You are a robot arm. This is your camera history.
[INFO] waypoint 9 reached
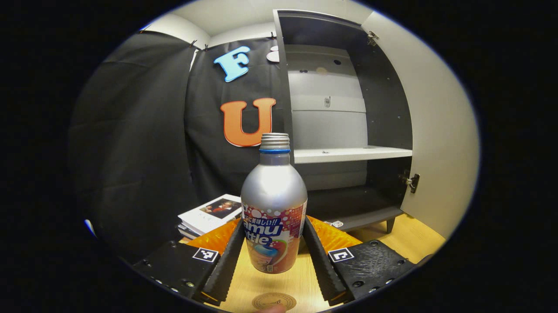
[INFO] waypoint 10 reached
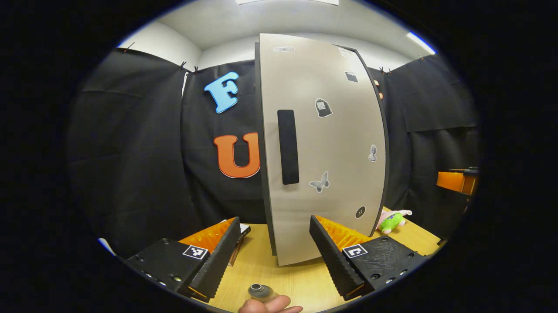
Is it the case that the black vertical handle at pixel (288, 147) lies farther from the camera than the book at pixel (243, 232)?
no

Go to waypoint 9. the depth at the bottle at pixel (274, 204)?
about 0.092 meters

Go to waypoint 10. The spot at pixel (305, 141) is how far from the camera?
about 0.321 meters

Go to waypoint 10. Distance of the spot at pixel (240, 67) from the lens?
about 0.790 meters

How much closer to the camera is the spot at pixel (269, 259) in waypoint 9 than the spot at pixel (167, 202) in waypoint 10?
0.484 meters

